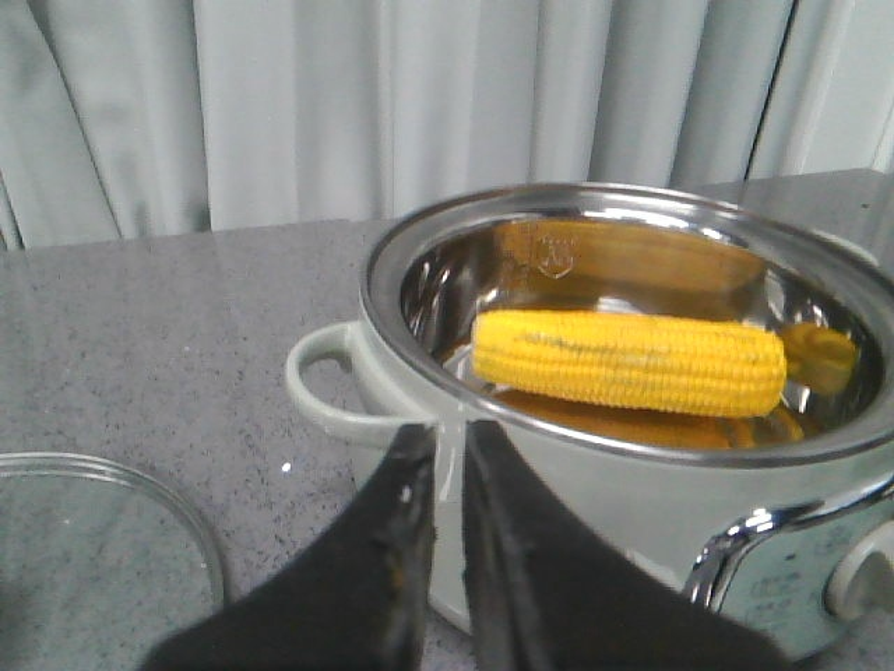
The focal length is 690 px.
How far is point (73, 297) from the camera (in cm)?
53.4
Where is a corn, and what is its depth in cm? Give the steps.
Pixel: (672, 364)
Endpoints: (474, 346), (786, 375)
Apparent size = sqrt((786 - 474)^2 + (375 - 346)^2) = 313 px
Physical size: about 14.6 cm
Depth = focal length * physical size / apparent size = 690 * 14.6 / 313 = 32.2 cm
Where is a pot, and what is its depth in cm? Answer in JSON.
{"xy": [759, 516], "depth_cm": 21.1}
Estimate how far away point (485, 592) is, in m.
0.085
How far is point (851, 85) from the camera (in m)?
0.811
